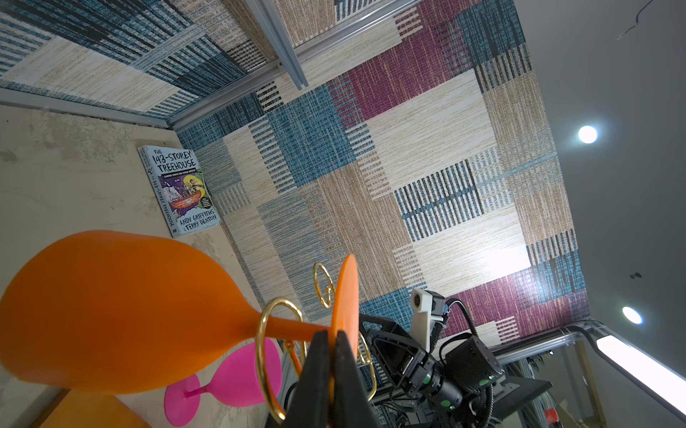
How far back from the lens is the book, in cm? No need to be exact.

56

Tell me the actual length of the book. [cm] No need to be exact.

20

